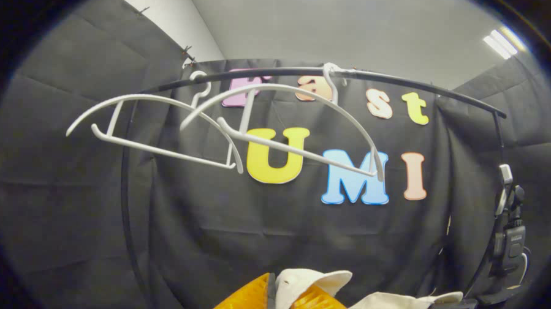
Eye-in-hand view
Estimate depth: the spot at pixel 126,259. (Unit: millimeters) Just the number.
581
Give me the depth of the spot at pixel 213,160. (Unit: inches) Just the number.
36.0
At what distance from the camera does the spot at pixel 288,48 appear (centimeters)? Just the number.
200.6
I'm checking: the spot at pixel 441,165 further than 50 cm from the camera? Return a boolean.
True
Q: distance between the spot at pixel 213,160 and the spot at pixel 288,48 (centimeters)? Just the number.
189.2
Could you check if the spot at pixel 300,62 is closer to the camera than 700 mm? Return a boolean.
False
